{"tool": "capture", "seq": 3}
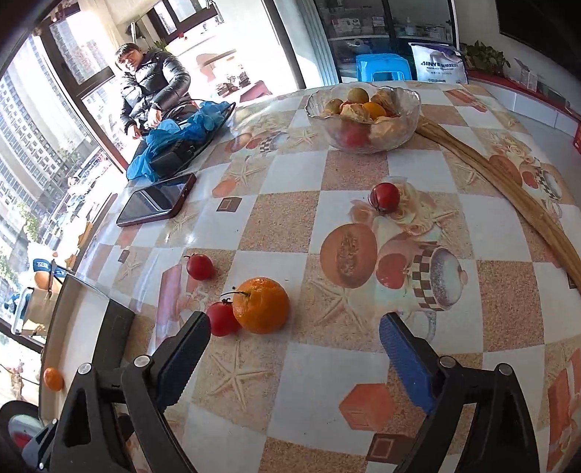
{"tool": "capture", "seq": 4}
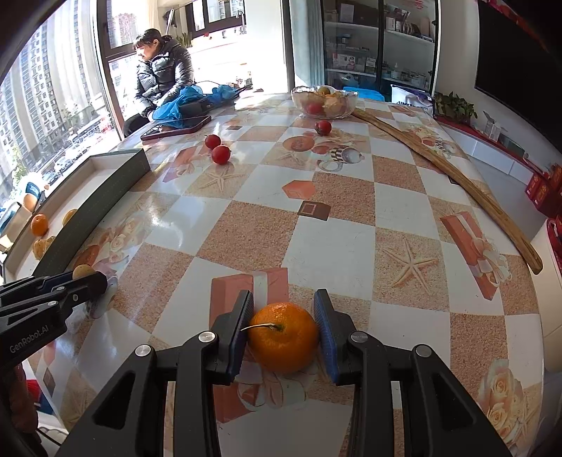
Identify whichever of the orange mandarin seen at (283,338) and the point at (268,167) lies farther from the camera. point at (268,167)
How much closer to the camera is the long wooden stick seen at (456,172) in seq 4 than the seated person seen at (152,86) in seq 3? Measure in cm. 67.6
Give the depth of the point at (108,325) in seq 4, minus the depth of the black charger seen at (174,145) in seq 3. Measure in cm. -19.5
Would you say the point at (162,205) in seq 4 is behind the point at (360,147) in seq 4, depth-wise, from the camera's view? no
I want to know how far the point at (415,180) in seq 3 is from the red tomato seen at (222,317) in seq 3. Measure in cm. 19.0
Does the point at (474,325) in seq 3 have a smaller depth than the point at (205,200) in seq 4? yes
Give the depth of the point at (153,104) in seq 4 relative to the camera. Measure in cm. 106.1
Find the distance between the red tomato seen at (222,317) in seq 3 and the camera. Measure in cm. 13.7
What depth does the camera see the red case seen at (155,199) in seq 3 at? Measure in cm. 28.3
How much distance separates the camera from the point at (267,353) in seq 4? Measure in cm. 8.6
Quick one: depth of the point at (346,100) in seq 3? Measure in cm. 23.0
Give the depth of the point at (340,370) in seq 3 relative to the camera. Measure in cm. 11.3
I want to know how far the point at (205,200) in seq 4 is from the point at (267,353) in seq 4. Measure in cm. 15.6
